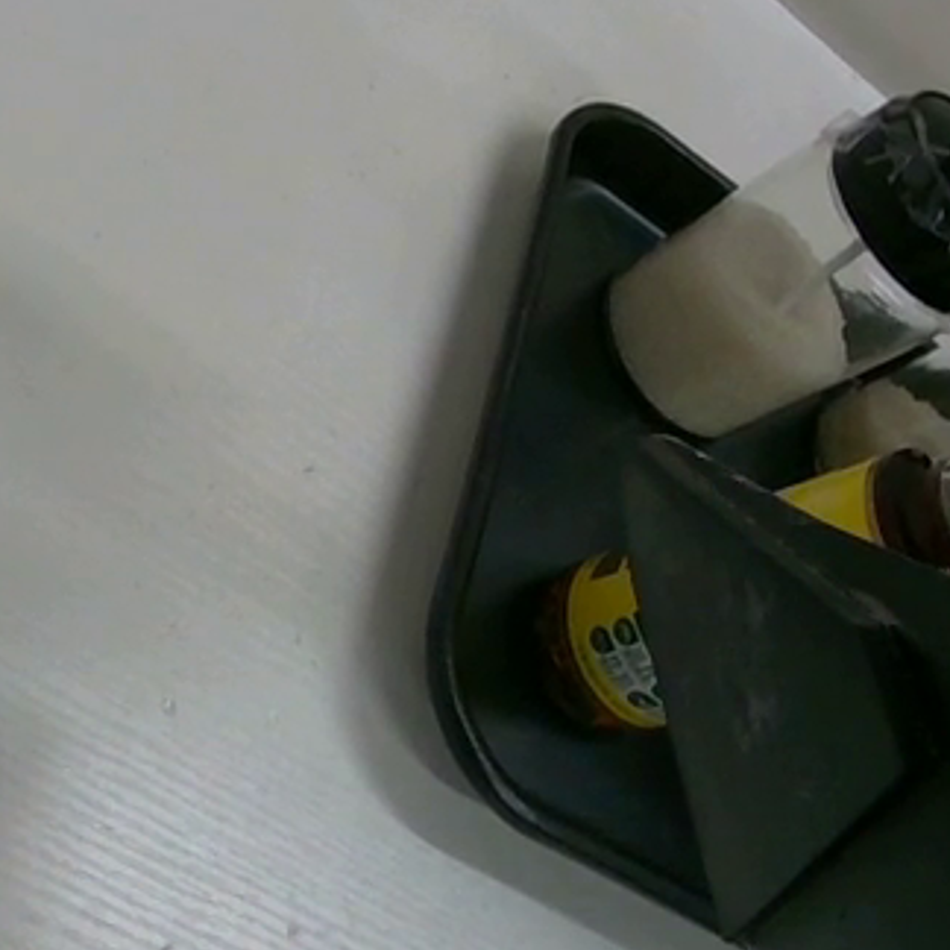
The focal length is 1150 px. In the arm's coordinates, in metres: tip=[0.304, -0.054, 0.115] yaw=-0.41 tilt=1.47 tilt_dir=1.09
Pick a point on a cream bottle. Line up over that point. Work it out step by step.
Cream bottle: at (778, 291)
Where the gripper would land: (9, 661)
Error right in the picture ≈ 0.176 m
Error up in the picture ≈ 0.111 m
Picture right, in the arm's axes = (cos(yaw), sin(yaw)) = (cos(-0.41), sin(-0.41)) = (0.917, -0.399)
Picture up, in the arm's axes = (-sin(yaw), cos(yaw)) = (0.399, 0.917)
Move = error right · picture right + error up · picture up = 0.176 · (0.917, -0.399) + 0.111 · (0.399, 0.917) = (0.206, 0.032) m
Goal = tip + move = (0.304, -0.054) + (0.206, 0.032) = (0.510, -0.022) m
Length of the move = √(0.206² + 0.032²) = 0.208 m
Lined up already (within 0.02 m)? 0.208 ≥ 0.02, so no
